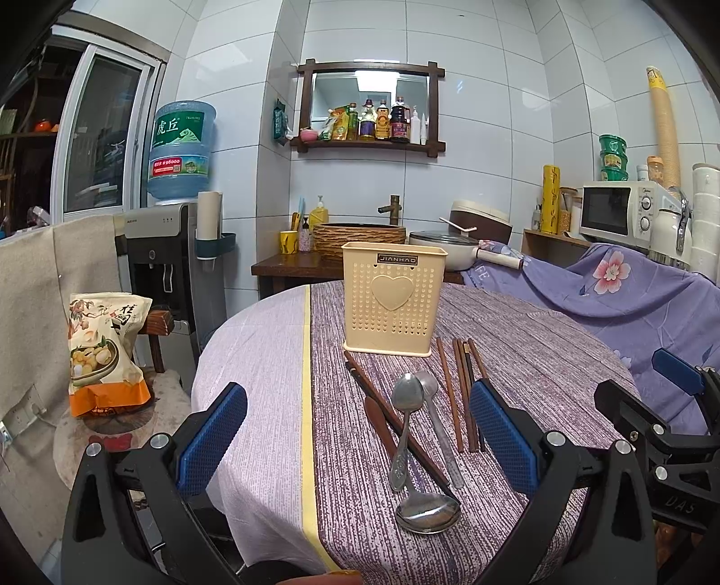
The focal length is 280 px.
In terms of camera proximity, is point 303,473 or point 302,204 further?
point 302,204

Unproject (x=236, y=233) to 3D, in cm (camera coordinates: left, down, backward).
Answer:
(50.1, -28.3, -102.3)

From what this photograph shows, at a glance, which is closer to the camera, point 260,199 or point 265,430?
point 265,430

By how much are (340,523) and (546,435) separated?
0.165 metres

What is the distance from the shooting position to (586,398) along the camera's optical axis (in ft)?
0.873

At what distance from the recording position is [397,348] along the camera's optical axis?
40.2 cm

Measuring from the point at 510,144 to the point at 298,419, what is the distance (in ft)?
5.253

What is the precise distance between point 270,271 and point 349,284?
0.703 meters

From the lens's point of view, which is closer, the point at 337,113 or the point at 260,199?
the point at 260,199

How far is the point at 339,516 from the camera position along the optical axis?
15.9 cm

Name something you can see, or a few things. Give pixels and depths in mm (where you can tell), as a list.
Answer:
- water dispenser (176,252)
- snack bag (106,351)
- microwave (626,212)
- cream perforated utensil holder (394,299): 375 mm
- yellow band (307,405)

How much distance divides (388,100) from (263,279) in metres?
1.111

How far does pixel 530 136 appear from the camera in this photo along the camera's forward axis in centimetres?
112.4

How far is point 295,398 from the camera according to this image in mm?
296

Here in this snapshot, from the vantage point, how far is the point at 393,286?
0.369m

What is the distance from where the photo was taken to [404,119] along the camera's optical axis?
108.9 centimetres

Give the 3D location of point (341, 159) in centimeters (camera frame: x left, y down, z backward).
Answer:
(9.2, -73.1, -127.1)

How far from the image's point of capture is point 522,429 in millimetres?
71
